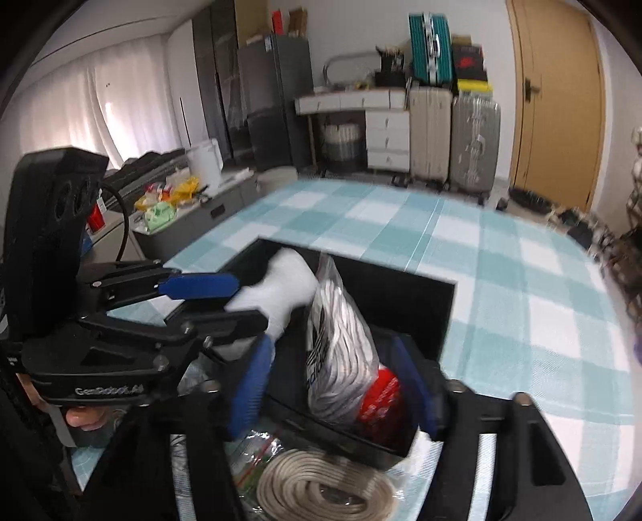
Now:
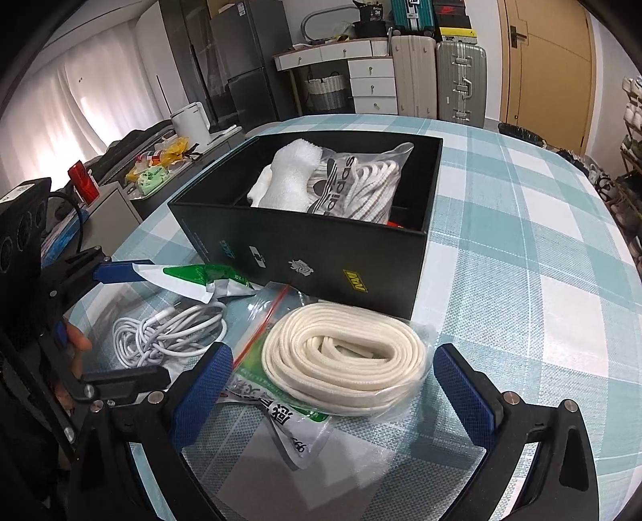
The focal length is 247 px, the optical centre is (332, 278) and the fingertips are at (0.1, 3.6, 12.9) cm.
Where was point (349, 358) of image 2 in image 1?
[331, 504]
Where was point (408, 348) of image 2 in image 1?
[380, 504]
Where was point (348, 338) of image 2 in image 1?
[331, 486]
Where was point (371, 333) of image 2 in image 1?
[351, 486]
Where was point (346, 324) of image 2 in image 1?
[330, 476]
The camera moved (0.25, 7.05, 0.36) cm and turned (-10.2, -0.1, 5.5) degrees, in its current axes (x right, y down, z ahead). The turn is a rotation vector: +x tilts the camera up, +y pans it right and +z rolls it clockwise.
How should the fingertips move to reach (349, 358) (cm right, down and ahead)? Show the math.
Match in image 1: (331, 504)
Lens distortion: too large to triangulate
Depth by eye ≈ 11.0 cm
Right of the camera = (x − centre x) × depth ÷ focal length = (349 − 332) × 11.0 ÷ 247 = 0.8 cm
Down from the camera = (y − centre y) × depth ÷ focal length = (358 − 278) × 11.0 ÷ 247 = 3.6 cm
Offset = (right, down, depth) − fingertips = (0.8, 3.6, 11.0) − (0.1, 3.6, 12.9) = (0.7, 0.0, -1.9) cm
If I closed now, would that point be between the fingertips? yes
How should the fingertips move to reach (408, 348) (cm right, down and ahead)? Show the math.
Match in image 1: (380, 504)
Lens distortion: too large to triangulate
Depth by eye ≈ 11.1 cm
Right of the camera ≈ 3.6 cm
Down from the camera ≈ 3.4 cm
Offset = (right, down, depth) − fingertips = (3.6, 3.4, 11.1) − (0.1, 3.6, 12.9) = (3.5, -0.2, -1.8) cm
If I closed now, would that point be between the fingertips? maybe
